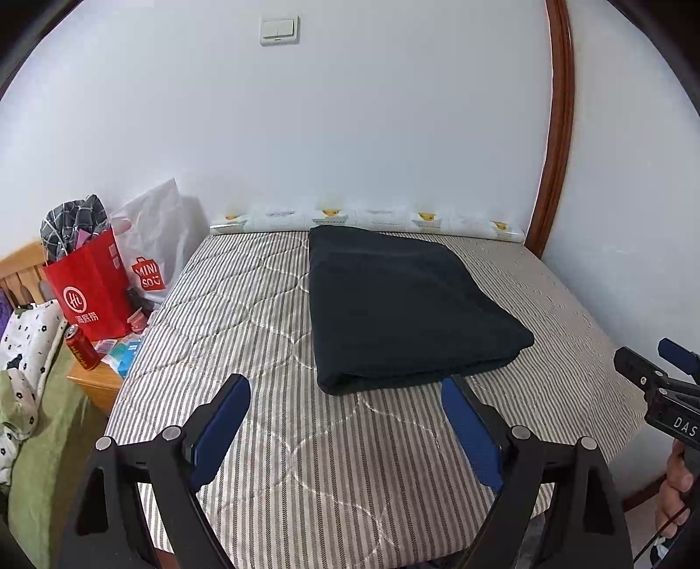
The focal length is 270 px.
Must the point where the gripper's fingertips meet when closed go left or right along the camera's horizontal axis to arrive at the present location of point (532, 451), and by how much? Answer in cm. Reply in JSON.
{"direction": "right", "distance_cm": 5.6}

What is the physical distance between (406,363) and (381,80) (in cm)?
58.2

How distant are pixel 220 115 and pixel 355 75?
314 millimetres

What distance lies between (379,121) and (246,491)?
0.69m

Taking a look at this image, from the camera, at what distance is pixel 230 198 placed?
23.17 inches

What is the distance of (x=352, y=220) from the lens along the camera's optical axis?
621 millimetres

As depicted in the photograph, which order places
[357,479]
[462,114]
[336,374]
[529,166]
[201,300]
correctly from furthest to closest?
[529,166] > [462,114] > [201,300] > [336,374] > [357,479]

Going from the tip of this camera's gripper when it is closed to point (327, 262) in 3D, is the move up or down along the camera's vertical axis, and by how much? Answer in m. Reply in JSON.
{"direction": "up", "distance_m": 0.099}

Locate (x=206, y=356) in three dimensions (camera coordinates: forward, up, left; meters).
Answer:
(0.319, -0.072, 0.185)

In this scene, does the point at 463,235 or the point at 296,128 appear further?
the point at 463,235

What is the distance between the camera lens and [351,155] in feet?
1.84

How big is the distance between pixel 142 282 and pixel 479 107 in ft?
3.17

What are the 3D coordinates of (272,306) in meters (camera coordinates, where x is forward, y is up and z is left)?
(0.407, -0.007, 0.114)

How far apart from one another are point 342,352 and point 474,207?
61.2 cm

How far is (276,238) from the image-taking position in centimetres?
59.2

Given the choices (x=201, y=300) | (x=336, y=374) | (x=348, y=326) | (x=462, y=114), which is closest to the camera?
(x=336, y=374)

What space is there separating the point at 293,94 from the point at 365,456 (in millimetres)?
655

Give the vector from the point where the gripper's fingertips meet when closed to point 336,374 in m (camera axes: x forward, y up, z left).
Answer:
(0.127, -0.037, 0.009)

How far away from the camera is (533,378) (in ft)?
1.00

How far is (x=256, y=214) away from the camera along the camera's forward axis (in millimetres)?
609

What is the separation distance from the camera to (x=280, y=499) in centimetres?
18.9

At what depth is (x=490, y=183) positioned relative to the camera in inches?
24.26

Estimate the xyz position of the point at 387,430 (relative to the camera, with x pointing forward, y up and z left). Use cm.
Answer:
(25.4, -13.2, -4.3)

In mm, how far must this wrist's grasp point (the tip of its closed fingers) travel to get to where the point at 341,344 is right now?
159

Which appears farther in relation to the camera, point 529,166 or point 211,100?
point 529,166

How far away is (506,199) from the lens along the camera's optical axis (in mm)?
646
